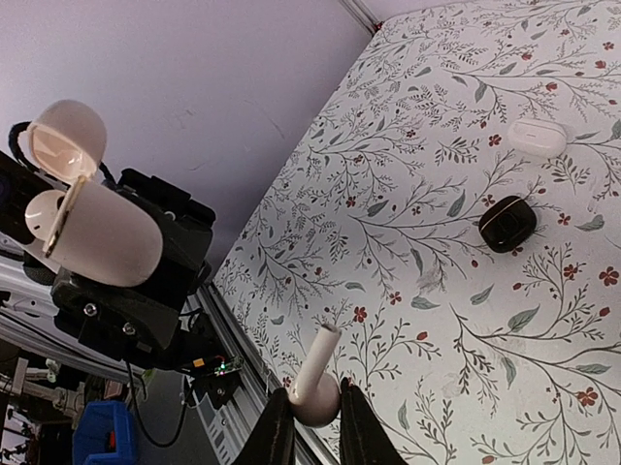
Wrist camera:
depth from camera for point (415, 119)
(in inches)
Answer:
About 17.1 inches
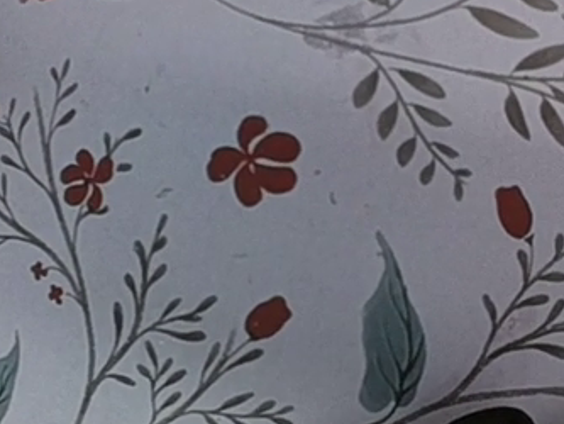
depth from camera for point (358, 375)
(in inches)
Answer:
About 4.0 inches
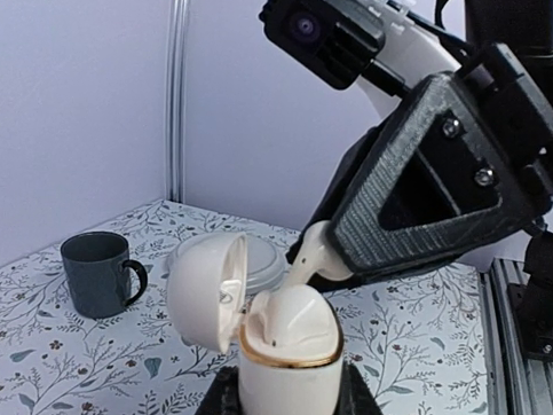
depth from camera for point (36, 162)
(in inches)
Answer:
About 22.6 inches
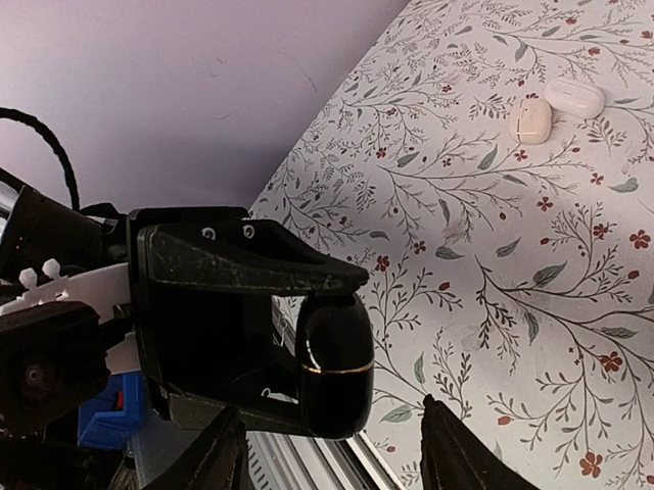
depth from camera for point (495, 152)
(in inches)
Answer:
About 12.8 inches
